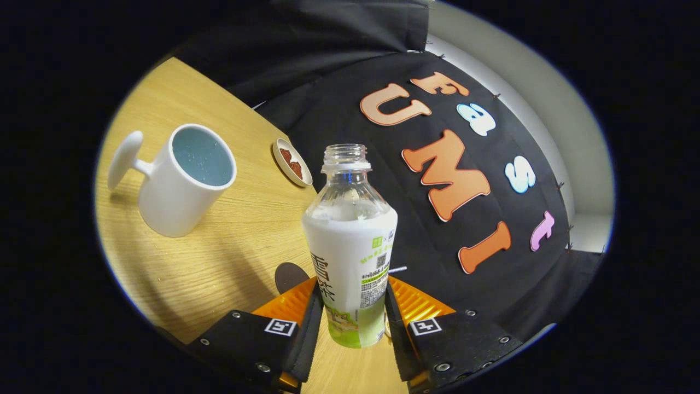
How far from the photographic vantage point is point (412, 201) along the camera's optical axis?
1.989 feet

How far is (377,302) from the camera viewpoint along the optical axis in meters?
0.11

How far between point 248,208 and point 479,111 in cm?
103.4

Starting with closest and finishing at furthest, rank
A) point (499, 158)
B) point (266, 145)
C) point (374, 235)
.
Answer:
point (374, 235) → point (266, 145) → point (499, 158)

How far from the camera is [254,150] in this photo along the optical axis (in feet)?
1.10

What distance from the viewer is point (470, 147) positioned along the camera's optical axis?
599 mm

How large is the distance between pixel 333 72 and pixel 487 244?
1.22m

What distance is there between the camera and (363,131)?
0.67 metres

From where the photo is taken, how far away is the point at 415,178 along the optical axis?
61.0 centimetres

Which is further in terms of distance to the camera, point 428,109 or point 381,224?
point 428,109

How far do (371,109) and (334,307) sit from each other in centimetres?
79.9

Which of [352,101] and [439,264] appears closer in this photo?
[439,264]

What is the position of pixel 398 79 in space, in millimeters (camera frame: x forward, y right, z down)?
(685, 226, -733)

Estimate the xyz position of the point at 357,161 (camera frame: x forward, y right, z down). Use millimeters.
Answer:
(96, 2, -27)

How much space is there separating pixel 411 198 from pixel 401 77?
739mm

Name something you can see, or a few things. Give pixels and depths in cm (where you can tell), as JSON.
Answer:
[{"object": "small shallow dish", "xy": [292, 161]}, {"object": "dark round coaster", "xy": [290, 276], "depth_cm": 24.5}, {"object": "uncapped clear bottle", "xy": [350, 241]}, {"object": "white mug", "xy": [183, 180]}, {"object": "wooden table", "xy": [219, 262], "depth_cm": 15.3}]

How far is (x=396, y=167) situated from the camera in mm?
623

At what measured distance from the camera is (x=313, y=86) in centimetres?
73.2
